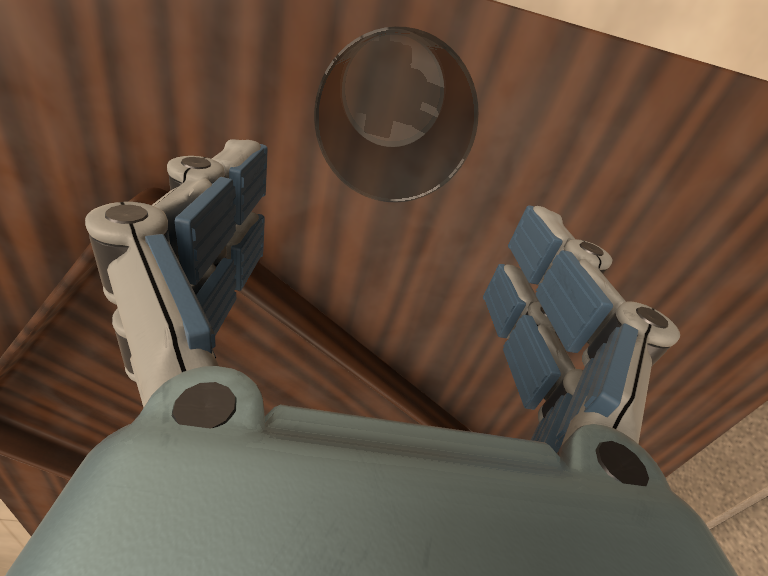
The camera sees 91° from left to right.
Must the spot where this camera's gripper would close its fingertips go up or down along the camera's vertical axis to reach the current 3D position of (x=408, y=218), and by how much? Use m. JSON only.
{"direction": "up", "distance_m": 0.034}

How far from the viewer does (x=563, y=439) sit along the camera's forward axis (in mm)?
74

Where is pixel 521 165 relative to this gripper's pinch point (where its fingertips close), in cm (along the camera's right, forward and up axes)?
(9.2, 10.9, 6.5)

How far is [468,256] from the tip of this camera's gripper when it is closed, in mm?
165

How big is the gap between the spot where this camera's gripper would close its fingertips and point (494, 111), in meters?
0.145

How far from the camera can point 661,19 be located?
0.550 m

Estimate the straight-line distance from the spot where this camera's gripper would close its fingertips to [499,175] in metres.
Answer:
0.150

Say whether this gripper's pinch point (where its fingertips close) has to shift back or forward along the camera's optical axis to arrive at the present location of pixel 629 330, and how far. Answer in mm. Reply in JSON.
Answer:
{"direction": "back", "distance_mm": 57}

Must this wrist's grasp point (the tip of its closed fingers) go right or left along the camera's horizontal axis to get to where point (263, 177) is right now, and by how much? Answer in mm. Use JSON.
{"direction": "left", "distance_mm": 46}

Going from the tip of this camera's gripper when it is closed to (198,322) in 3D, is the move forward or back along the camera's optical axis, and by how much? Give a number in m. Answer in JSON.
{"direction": "back", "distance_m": 0.085}

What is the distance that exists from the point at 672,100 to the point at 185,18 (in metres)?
0.292

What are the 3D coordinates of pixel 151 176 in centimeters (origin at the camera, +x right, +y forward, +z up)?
(-16.2, 26.1, 7.8)

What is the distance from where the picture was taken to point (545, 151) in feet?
0.823

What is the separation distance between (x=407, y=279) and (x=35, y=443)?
0.462 meters

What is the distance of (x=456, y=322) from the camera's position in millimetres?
341

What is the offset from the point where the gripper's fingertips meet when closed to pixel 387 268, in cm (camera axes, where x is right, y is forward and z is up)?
(0.1, 15.8, -0.2)

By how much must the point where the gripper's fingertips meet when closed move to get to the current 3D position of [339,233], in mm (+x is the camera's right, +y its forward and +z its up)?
(-36, 140, 24)

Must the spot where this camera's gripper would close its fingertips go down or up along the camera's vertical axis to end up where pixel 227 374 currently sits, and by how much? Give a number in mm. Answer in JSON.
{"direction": "down", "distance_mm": 31}

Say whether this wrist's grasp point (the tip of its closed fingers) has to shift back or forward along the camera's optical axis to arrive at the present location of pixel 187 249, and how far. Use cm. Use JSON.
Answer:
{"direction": "back", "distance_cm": 5.8}

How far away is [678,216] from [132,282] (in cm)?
34.1
